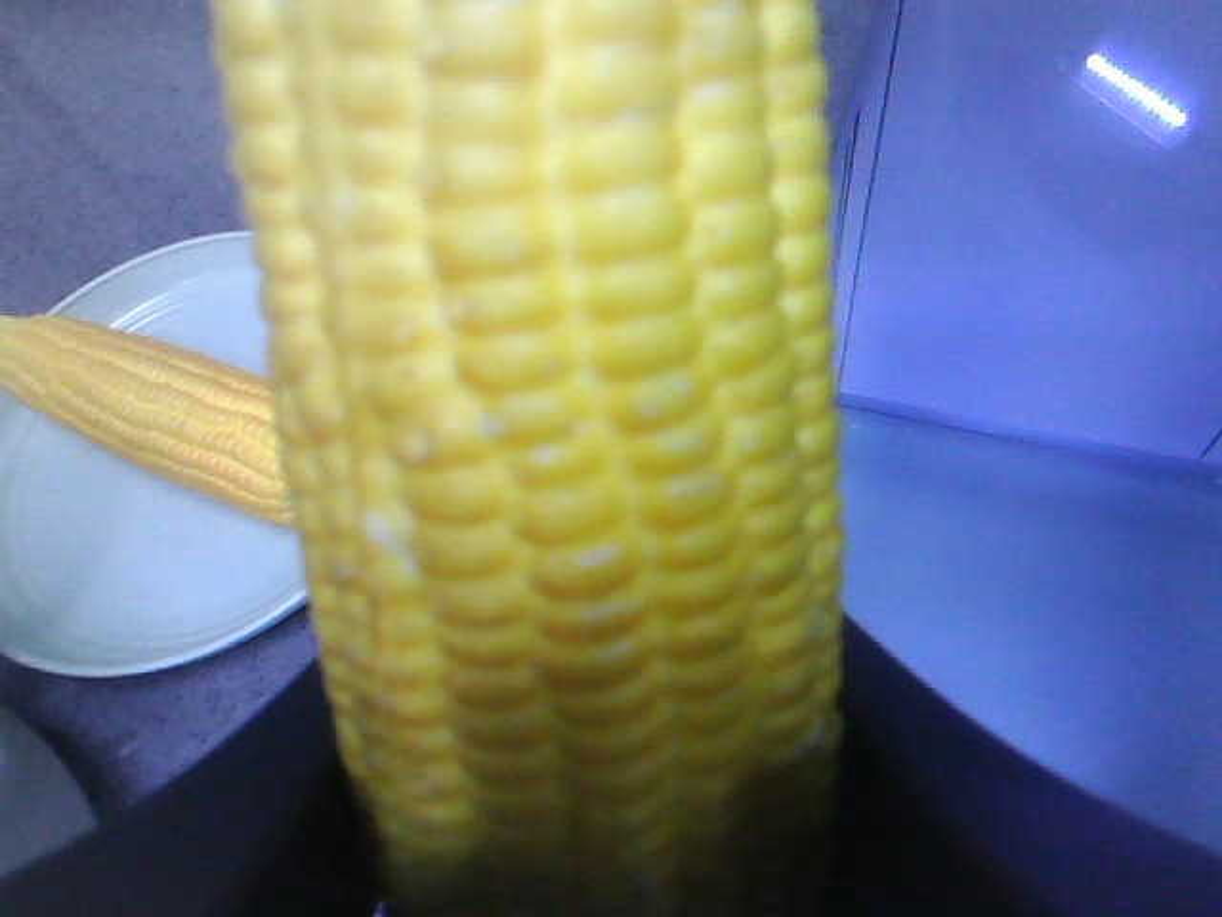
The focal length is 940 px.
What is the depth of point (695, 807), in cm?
7.9
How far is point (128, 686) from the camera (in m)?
0.334
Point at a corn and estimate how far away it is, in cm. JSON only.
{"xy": [537, 214], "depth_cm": 6.4}
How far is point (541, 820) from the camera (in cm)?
7.7
